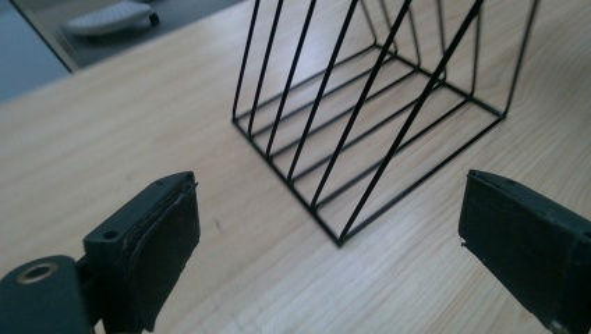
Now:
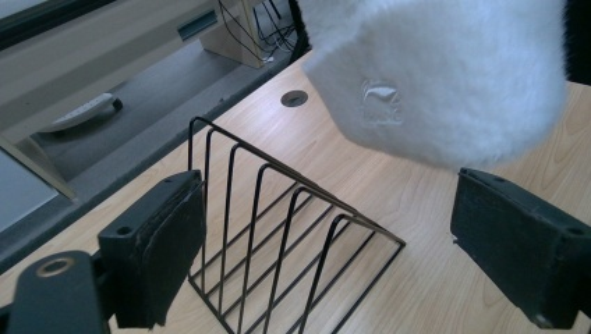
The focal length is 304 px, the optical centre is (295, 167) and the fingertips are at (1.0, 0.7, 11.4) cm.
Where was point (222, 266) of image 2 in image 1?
[280, 108]
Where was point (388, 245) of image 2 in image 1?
[482, 116]
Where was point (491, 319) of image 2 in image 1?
out of view
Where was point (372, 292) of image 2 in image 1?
[460, 159]
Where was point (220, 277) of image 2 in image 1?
[276, 119]
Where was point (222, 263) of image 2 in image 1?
[280, 105]
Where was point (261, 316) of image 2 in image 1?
[320, 160]
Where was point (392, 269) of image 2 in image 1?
[486, 140]
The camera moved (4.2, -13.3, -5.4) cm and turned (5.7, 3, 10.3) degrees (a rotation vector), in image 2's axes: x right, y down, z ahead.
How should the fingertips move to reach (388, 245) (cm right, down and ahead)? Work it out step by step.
In image 1: (482, 116)
Lens distortion: small
Corrected for the turn = (482, 116) rotated by (-5.7, -3, -10.3) degrees = (449, 118)
Disparity in y = 118 - 245 = -127 px
Pixels from centre = 118 - 167 = -49 px
Depth = (focal length * move down - pixels from centre * move ahead) / disparity = (304 * (-13.3) - (-49) * (-5.4)) / (-127) = (-4043.2 - 264.6) / (-127) = -4307.8 / (-127) = 33.9 cm
Right of the camera = (x - centre x) * depth / focal length = (388 - 295) * 33.9 / 304 = 10.4 cm
Down from the camera = (y - centre y) * depth / focal length = (245 - 167) * 33.9 / 304 = 8.7 cm
Offset = (right, down, depth) - fingertips = (10.4, 8.7, 33.9) - (1.0, 0.7, 11.4) = (9.4, 8.0, 22.5) cm
Between the fingers? no
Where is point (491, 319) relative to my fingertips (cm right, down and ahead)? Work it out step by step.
In image 1: out of view, so can't triangulate
Estimated depth ~ 27.3 cm
Right of the camera ~ 17.8 cm
Down from the camera ~ 13.9 cm
Offset = (right, down, depth) - fingertips = (17.8, 13.9, 27.3) - (1.0, 0.7, 11.4) = (16.8, 13.2, 15.9) cm
Between the fingers? no
